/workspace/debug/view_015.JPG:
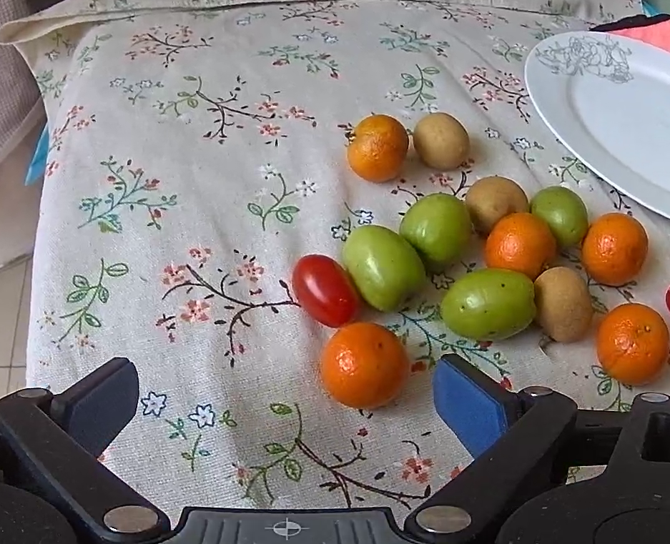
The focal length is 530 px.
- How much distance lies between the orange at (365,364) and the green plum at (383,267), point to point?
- Approximately 4.1 cm.
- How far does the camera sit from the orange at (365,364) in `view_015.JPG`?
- Approximately 17.0 cm.
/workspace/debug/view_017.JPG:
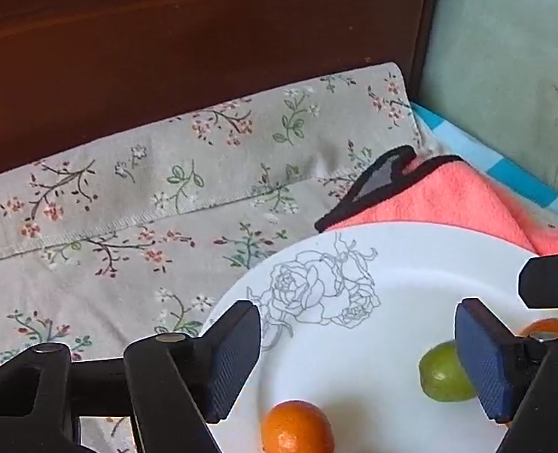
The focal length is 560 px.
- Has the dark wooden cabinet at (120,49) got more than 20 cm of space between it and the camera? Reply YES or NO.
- YES.
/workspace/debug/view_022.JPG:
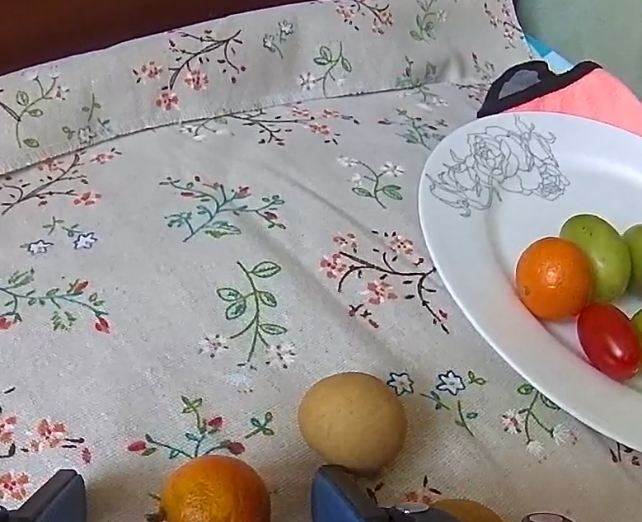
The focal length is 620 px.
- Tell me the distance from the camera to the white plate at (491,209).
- Approximately 25.7 cm.
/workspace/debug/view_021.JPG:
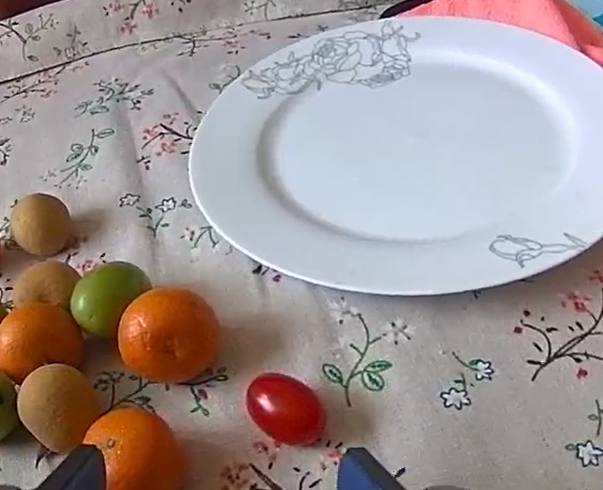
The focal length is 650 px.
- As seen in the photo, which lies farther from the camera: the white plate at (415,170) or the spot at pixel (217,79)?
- The spot at pixel (217,79).
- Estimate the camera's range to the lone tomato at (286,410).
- Approximately 19.4 cm.
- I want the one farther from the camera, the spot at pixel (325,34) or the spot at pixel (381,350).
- The spot at pixel (325,34).
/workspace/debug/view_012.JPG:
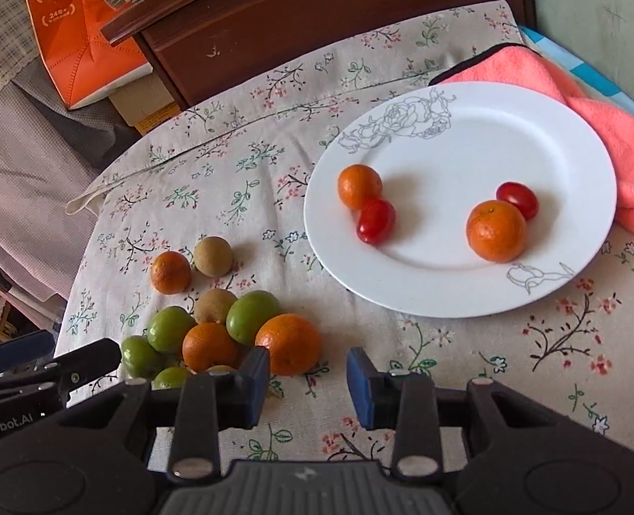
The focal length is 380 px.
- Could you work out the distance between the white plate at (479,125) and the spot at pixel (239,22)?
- Approximately 26.6 cm.
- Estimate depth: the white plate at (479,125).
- Approximately 24.9 cm.
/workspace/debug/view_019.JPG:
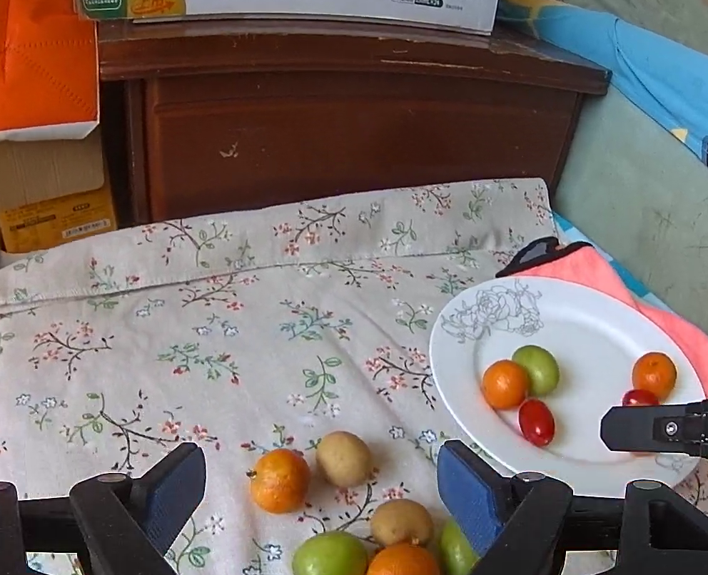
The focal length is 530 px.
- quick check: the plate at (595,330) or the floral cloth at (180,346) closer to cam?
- The floral cloth.
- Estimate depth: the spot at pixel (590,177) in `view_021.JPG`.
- Approximately 24.8 cm.
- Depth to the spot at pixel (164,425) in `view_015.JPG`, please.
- Approximately 17.4 cm.
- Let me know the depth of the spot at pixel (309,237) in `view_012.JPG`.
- Approximately 23.5 cm.
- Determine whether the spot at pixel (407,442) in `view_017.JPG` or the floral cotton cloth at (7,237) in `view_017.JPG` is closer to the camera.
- The spot at pixel (407,442) in `view_017.JPG`.
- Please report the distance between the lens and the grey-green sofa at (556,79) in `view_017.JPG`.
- Approximately 35.9 cm.
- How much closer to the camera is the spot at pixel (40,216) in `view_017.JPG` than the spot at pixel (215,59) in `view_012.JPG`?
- 6.8 cm.
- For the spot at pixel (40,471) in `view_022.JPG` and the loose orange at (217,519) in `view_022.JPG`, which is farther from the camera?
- The spot at pixel (40,471) in `view_022.JPG`.
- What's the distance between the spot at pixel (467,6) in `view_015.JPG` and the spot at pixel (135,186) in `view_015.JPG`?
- Approximately 31.4 cm.
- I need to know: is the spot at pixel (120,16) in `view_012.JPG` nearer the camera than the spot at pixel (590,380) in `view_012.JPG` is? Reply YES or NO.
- NO.
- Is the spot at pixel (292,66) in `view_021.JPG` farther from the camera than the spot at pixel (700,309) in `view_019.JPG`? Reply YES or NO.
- NO.
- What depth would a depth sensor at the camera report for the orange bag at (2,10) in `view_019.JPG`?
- Approximately 34.3 cm.
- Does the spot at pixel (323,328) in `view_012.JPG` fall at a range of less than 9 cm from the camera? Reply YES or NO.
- NO.
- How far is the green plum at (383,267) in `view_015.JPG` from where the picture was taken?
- Approximately 19.5 cm.
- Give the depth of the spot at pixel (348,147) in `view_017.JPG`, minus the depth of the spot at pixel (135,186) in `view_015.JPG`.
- 16.4 cm.
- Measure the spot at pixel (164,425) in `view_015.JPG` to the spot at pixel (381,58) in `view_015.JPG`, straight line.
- Approximately 24.9 cm.
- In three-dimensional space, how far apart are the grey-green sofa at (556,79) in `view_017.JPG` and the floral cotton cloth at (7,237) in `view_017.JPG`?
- Approximately 37.9 cm.
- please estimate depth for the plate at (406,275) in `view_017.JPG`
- Approximately 28.4 cm.
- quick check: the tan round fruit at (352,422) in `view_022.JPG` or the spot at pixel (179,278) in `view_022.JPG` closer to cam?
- The tan round fruit at (352,422) in `view_022.JPG`.
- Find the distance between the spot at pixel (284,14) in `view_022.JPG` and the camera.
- Approximately 32.1 cm.
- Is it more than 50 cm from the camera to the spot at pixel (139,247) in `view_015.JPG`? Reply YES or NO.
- NO.
